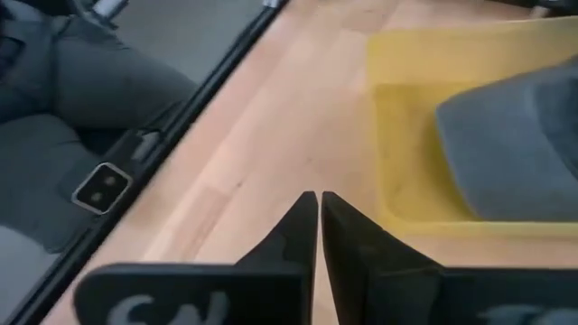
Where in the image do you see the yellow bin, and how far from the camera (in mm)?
(407, 117), 311 mm

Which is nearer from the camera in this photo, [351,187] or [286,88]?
[351,187]

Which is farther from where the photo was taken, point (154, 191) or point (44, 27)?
point (44, 27)

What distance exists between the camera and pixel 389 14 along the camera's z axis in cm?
38.4

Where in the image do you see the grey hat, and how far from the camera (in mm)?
(510,143), 208 mm

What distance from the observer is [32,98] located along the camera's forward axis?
54.3cm

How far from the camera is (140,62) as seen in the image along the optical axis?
0.591 metres

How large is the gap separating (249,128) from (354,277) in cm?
28.0

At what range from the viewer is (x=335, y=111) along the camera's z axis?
331 millimetres

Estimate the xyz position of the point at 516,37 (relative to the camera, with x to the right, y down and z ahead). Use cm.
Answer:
(20.6, -11.3, 26.2)

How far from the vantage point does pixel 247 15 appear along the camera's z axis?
17.04 inches

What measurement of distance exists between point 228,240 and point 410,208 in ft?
0.567

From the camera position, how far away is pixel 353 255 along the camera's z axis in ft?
0.223

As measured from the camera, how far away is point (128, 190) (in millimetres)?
299

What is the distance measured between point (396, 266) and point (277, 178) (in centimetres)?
24.5

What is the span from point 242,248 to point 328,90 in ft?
0.660

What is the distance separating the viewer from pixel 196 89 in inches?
14.39

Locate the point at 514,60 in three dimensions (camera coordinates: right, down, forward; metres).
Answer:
(0.218, -0.098, 0.279)

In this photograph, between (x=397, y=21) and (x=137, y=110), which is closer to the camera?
(x=397, y=21)
